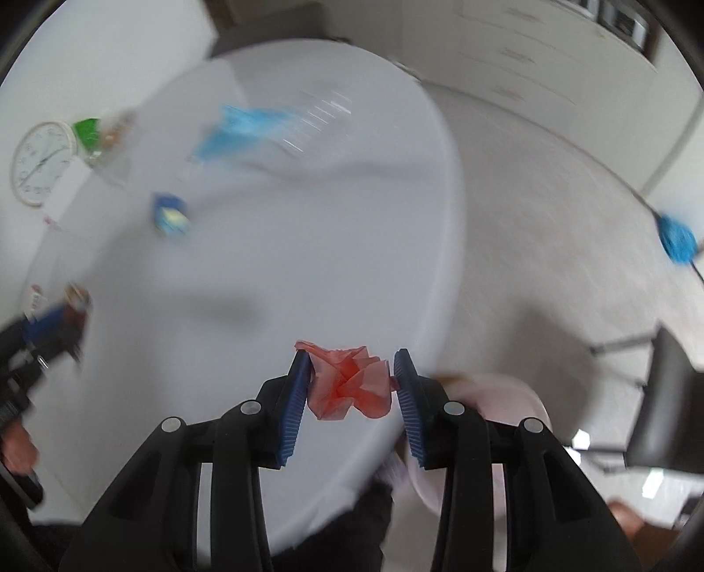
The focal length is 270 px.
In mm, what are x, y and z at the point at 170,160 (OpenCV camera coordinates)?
(-300, -218, 339)

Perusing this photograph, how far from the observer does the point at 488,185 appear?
3.664 ft

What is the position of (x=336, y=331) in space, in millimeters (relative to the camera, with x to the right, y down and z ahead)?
(-11, 32, 210)

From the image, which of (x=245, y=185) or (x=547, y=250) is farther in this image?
(x=547, y=250)

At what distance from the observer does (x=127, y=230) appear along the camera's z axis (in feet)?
0.98

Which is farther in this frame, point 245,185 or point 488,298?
point 488,298

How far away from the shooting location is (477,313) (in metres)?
0.93

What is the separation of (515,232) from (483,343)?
20.55 inches

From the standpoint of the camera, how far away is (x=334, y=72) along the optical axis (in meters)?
0.36

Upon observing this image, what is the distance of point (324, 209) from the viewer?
252mm

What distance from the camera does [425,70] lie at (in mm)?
1359

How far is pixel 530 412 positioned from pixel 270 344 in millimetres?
443

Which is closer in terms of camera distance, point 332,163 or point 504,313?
point 332,163

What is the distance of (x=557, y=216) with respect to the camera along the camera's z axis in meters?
1.02

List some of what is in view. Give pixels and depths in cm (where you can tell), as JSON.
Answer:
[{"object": "crumpled pink tissue", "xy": [350, 381]}, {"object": "pale bin", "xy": [509, 400], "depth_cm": 41.4}]

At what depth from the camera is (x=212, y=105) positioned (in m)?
0.39

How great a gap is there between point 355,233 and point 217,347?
6.35 inches

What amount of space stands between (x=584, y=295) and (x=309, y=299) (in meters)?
1.25
